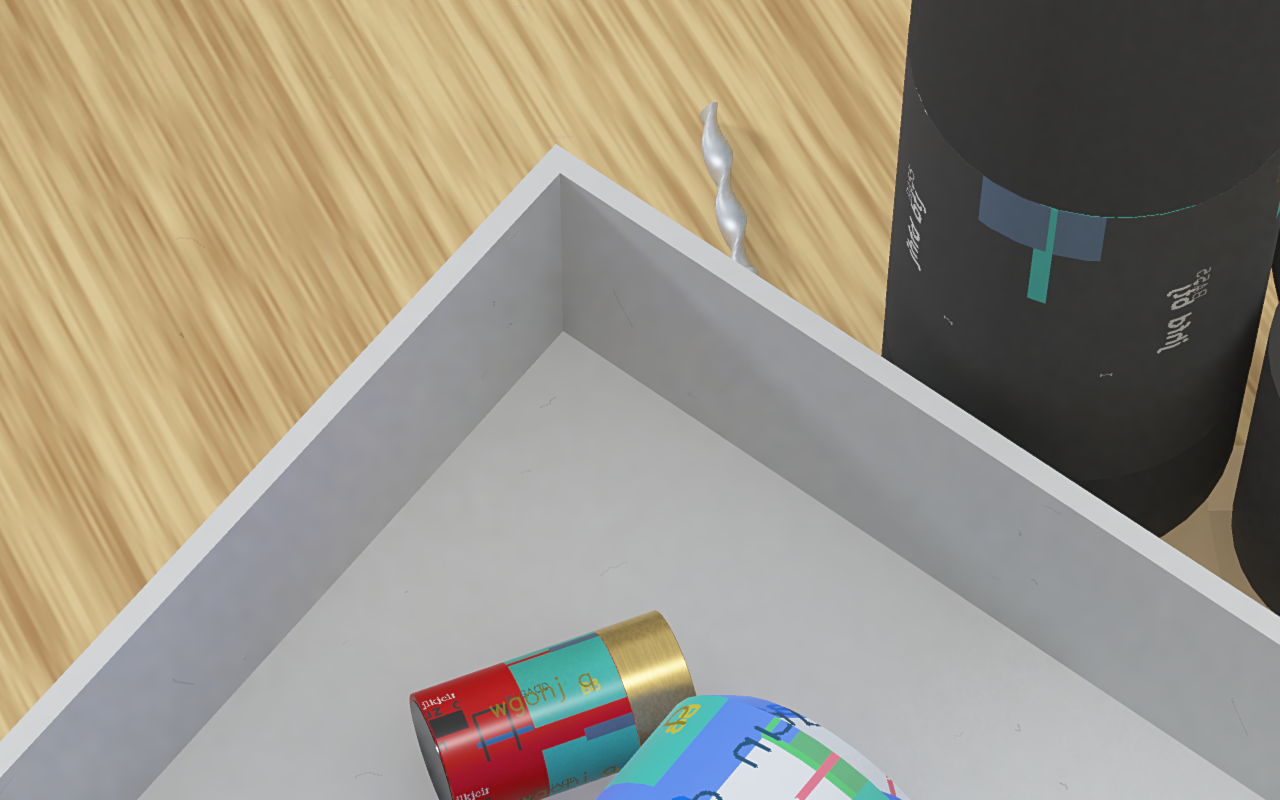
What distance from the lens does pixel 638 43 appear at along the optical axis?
1308 mm

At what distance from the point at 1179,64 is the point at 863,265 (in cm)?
23.5

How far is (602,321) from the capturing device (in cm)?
124.3

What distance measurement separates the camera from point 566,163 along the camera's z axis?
1.200 meters

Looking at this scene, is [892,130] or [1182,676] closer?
[1182,676]

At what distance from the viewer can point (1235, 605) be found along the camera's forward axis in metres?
1.142

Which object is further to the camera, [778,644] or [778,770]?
[778,644]

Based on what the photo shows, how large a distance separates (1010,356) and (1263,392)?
6.3 centimetres

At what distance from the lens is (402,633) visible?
1.219 m

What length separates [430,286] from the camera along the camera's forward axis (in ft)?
3.882

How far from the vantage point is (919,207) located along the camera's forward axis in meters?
1.143

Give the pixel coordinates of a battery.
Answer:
(551, 713)

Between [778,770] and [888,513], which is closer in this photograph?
[778,770]

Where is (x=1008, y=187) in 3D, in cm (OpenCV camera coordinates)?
(7.9, -4.6, 110.0)

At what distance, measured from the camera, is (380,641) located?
3.996 ft

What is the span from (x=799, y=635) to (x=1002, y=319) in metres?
0.113

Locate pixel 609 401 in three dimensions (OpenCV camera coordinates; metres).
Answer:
(-0.007, 0.000, 1.251)

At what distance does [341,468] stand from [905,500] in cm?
13.3
